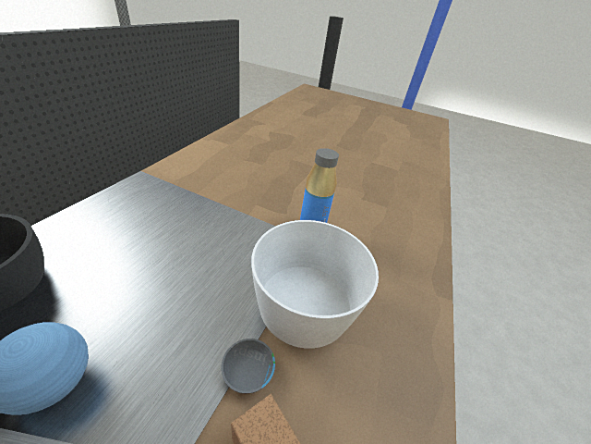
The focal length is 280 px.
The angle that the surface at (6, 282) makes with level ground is 86°.
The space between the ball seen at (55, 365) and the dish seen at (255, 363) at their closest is 11.3 centimetres.
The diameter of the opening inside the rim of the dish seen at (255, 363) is 4.7 centimetres.
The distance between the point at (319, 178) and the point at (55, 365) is 31.6 centimetres.
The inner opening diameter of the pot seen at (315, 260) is 12.8 centimetres.
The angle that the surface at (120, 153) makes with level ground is 90°.
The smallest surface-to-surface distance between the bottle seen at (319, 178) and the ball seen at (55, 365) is 28.6 centimetres.
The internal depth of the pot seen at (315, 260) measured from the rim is 7.2 centimetres.
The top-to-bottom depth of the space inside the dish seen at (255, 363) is 0.9 centimetres.
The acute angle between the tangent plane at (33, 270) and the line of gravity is 10°.
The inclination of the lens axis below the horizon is 40°.
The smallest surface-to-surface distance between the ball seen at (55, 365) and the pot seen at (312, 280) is 15.2 centimetres.
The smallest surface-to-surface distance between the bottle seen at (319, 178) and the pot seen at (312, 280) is 5.2 centimetres.
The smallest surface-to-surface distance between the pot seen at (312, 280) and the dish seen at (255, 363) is 1.6 centimetres.
